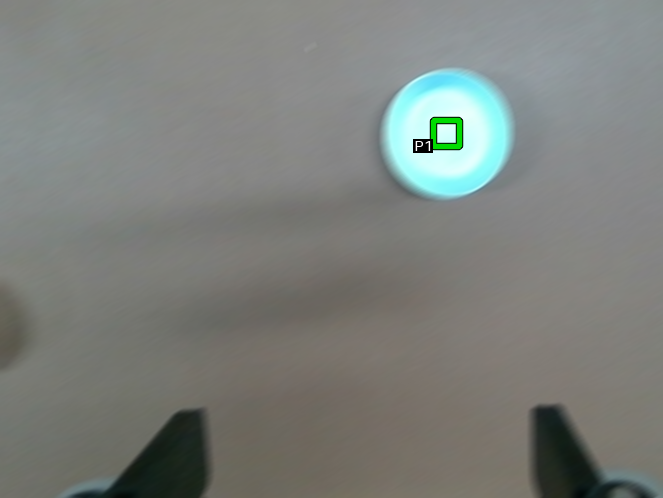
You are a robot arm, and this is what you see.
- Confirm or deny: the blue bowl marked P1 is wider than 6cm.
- yes
